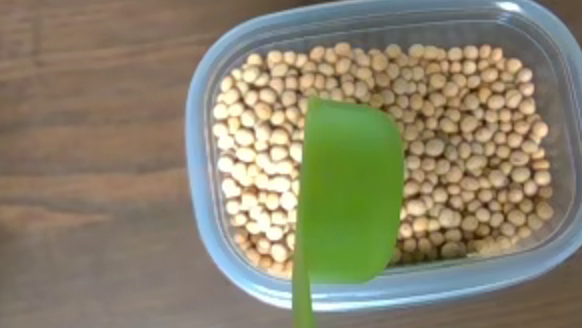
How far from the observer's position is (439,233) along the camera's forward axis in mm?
271

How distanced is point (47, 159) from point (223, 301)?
114mm

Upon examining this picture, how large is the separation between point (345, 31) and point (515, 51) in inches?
2.93

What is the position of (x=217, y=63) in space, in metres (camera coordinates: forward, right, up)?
(0.261, -0.029, 0.040)

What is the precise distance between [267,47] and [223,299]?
0.406ft

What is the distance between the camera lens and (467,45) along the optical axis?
0.29 m

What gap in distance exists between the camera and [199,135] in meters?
0.25

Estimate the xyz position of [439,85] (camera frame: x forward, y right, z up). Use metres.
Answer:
(0.286, 0.065, 0.034)

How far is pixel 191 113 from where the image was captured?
0.839 feet

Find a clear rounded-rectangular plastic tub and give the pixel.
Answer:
(485, 277)

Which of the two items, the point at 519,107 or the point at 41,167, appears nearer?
the point at 519,107

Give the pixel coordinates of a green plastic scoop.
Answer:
(349, 213)

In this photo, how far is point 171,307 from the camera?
0.31 meters

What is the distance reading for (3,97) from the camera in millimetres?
335

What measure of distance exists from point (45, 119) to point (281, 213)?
147mm

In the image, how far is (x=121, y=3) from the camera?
34.5cm

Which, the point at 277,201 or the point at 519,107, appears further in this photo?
the point at 519,107

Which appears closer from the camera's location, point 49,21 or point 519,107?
point 519,107

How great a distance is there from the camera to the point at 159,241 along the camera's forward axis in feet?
1.05
